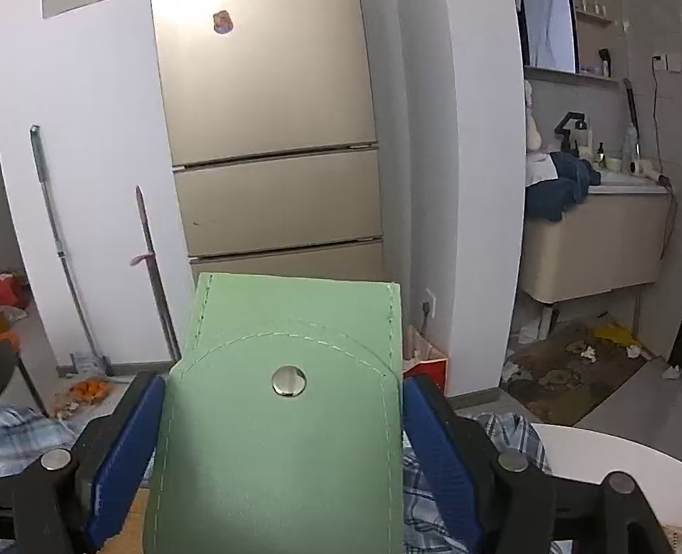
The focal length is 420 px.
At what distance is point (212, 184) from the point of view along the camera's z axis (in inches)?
38.79

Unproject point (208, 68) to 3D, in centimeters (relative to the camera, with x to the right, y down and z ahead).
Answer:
(-30.7, -50.6, 87.2)

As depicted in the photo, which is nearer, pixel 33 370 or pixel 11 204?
pixel 11 204

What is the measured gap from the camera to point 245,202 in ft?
3.332

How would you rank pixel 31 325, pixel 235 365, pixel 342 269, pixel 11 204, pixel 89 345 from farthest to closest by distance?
pixel 31 325
pixel 89 345
pixel 11 204
pixel 342 269
pixel 235 365

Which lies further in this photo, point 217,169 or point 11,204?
point 11,204

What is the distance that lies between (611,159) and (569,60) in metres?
0.487

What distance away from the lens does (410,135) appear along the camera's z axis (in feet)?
4.962

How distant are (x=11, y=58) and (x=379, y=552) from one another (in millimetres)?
1930

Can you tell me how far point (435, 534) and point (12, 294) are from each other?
9.936 ft

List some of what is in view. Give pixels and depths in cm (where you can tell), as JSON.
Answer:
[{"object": "white bench", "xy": [650, 465]}, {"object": "pale green pouch", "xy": [282, 440], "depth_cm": 10.5}, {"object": "gold fridge", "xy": [268, 77], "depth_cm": 90.3}]

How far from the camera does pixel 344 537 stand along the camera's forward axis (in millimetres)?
91

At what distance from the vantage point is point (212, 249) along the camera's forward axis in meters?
1.052

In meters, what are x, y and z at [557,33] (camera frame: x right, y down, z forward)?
(1.065, -1.109, 1.496)

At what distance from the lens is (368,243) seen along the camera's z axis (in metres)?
1.102

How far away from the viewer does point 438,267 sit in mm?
1413

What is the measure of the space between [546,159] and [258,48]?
3.043ft

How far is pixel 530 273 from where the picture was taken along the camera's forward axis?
54.52 inches
